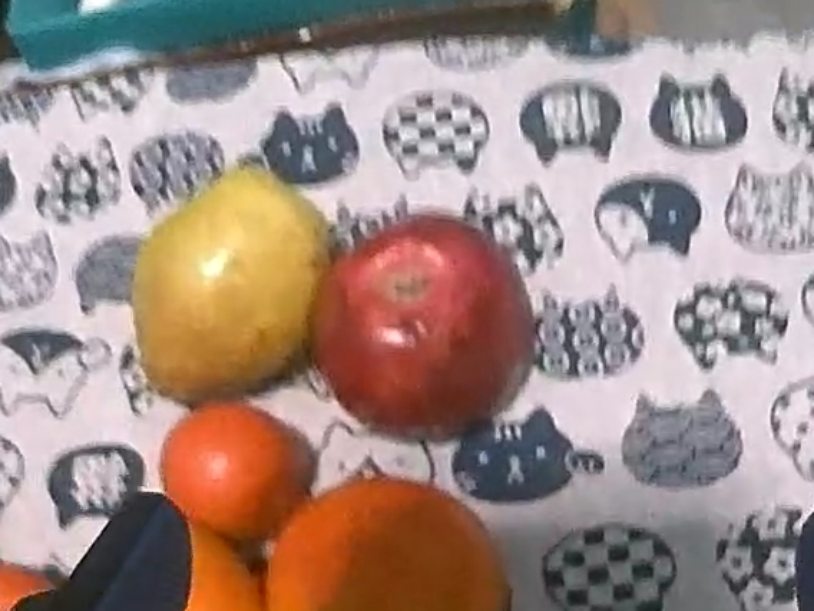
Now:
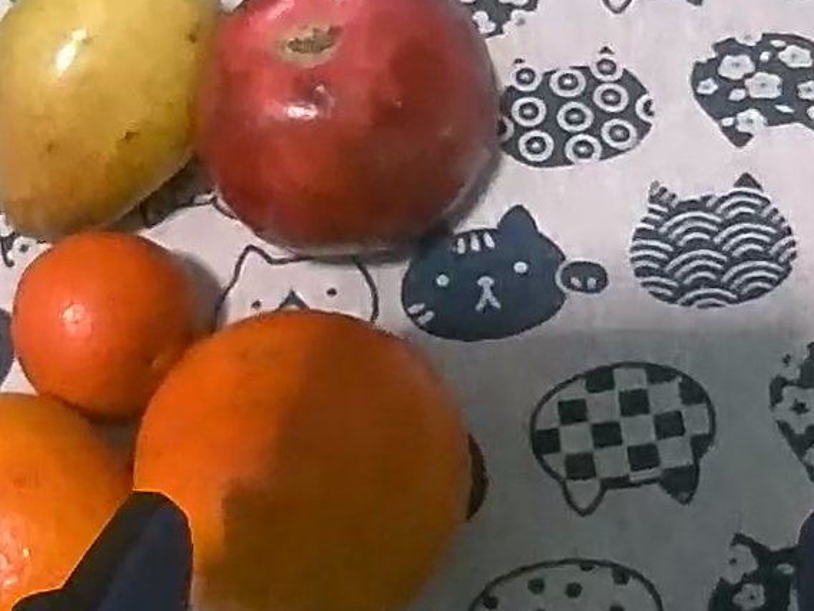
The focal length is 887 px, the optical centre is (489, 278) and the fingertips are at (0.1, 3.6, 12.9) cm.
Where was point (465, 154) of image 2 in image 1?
[508, 370]
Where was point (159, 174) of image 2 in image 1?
[275, 362]
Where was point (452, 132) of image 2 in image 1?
[502, 356]
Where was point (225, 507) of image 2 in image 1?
out of view
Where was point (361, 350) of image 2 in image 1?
[427, 506]
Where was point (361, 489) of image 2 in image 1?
[433, 601]
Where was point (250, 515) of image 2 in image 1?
out of view
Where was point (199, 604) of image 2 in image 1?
out of view
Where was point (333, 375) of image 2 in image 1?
[405, 523]
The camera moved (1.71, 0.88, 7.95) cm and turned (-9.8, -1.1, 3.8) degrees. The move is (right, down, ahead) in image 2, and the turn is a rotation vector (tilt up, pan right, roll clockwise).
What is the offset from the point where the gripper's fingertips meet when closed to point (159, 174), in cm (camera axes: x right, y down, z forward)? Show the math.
In image 1: (275, 362)
Lens distortion: too large to triangulate
Estimated depth ~ 20.3 cm
Right of the camera ~ -8.0 cm
Down from the camera ~ -2.5 cm
Offset = (right, down, depth) - fingertips = (-8.0, -2.5, 20.3) - (0.1, 3.6, 12.9) = (-8.1, -6.1, 7.4) cm
Would the fingertips close on that exact spot? no
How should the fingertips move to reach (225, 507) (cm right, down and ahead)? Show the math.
In image 1: out of view, so can't triangulate
Estimated depth ~ 14.4 cm
Right of the camera ~ -4.5 cm
Down from the camera ~ 3.9 cm
Offset = (right, down, depth) - fingertips = (-4.5, 3.9, 14.4) - (0.1, 3.6, 12.9) = (-4.6, 0.3, 1.5) cm
Would the fingertips close on that exact spot? maybe
